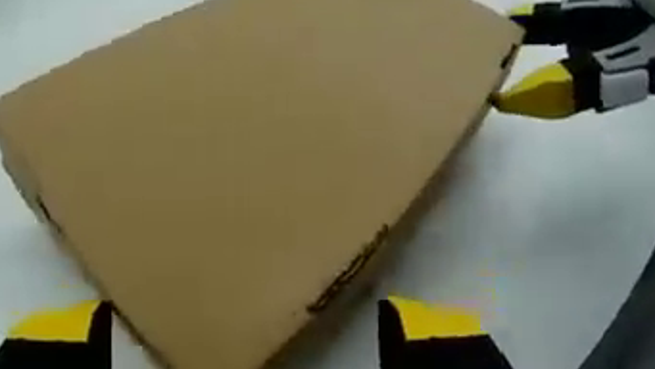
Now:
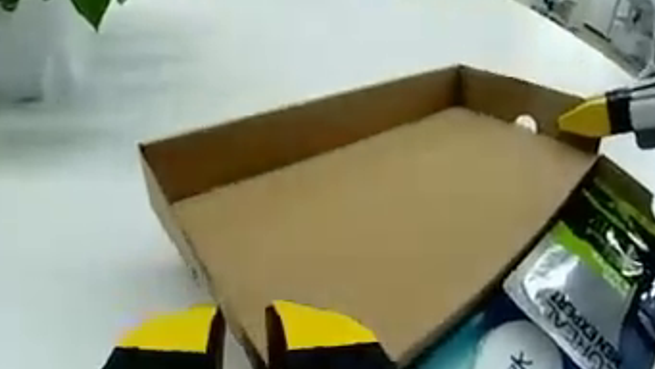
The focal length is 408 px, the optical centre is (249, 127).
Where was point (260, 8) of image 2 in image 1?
out of view
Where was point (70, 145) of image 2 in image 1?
out of view
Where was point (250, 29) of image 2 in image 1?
out of view
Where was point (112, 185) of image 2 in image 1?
out of view
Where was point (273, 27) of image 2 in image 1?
out of view
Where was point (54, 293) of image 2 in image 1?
out of view
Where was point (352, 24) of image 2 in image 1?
out of view
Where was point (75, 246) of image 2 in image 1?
out of view
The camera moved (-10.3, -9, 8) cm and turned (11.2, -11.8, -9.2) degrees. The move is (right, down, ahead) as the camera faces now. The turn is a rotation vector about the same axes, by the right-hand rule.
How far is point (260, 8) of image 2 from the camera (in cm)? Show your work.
In image 1: out of view, so can't triangulate
Depth by eye ≈ 69.6 cm
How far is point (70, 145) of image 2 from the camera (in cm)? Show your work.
In image 1: out of view, so can't triangulate
Depth by eye ≈ 36.1 cm
